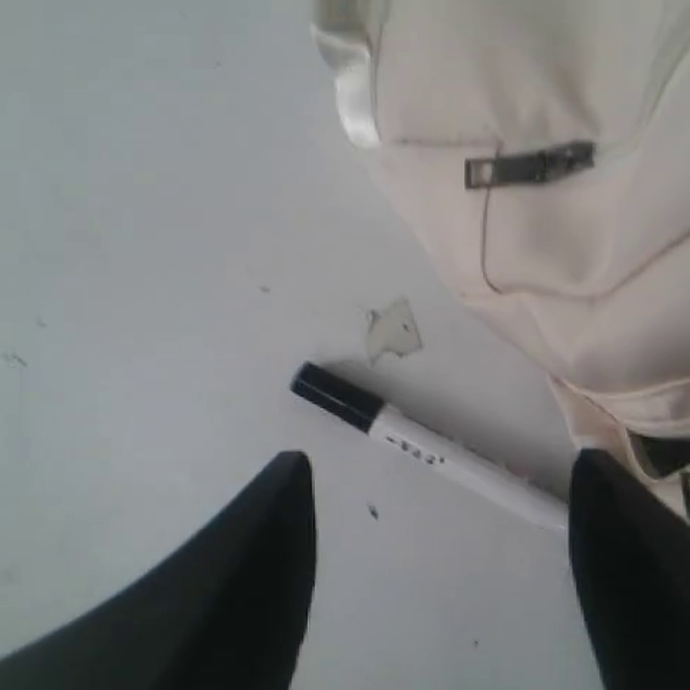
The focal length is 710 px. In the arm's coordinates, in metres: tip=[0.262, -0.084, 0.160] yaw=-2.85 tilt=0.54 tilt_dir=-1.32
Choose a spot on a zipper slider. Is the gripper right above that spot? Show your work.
Zipper slider: at (542, 166)
Going straight down, the gripper lands at: (425, 471)
Error right in the image: about 0.033 m
Error up in the image: about 0.091 m
Image right, in the arm's axes = (cos(yaw), sin(yaw)) = (cos(-2.85), sin(-2.85)) = (-0.958, -0.287)
Image up, in the arm's axes = (-sin(yaw), cos(yaw)) = (0.287, -0.958)
Move = error right * image right + error up * image up = 0.033 * (-0.958, -0.287) + 0.091 * (0.287, -0.958) = (-0.005, -0.097) m
New position = tip + move = (0.262, -0.084) + (-0.005, -0.097) = (0.257, -0.181) m
Distance to move = sqrt((-0.005)^2 + (-0.097)^2) = 0.097 m
Lined up (within 0.02 m)? 0.097 >= 0.02, so no
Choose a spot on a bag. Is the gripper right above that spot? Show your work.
Bag: at (649, 183)
Going straight down, the gripper lands at: (425, 471)
Error right in the image: about 0.045 m
Error up in the image: about 0.065 m
Image right, in the arm's axes = (cos(yaw), sin(yaw)) = (cos(-2.85), sin(-2.85)) = (-0.958, -0.287)
Image up, in the arm's axes = (-sin(yaw), cos(yaw)) = (0.287, -0.958)
Move = error right * image right + error up * image up = 0.045 * (-0.958, -0.287) + 0.065 * (0.287, -0.958) = (-0.024, -0.075) m
New position = tip + move = (0.262, -0.084) + (-0.024, -0.075) = (0.238, -0.159) m
Distance to move = sqrt((-0.024)^2 + (-0.075)^2) = 0.079 m
Lined up (within 0.02 m)? 0.079 >= 0.02, so no
